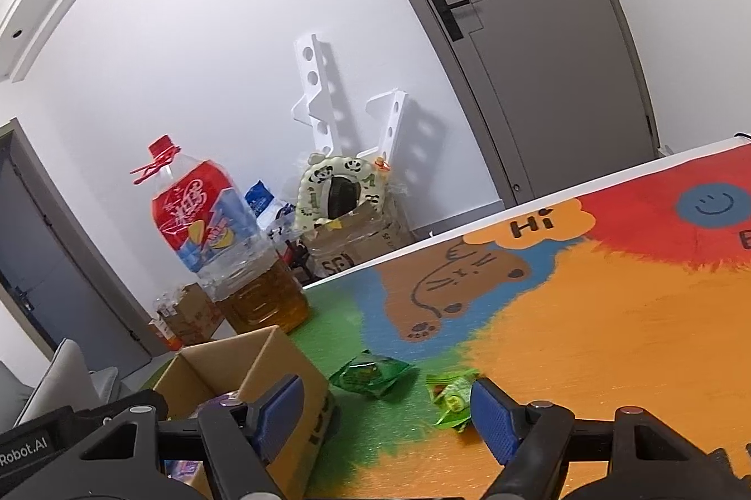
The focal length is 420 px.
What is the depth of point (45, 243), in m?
2.136
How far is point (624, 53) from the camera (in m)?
1.387
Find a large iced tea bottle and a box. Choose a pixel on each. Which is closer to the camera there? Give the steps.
Large iced tea bottle: pixel (203, 217), depth ≈ 43.8 cm
Box: pixel (364, 234), depth ≈ 174.8 cm
Depths: 43.8 < 174.8
Closer to the camera: large iced tea bottle
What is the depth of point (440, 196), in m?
1.950
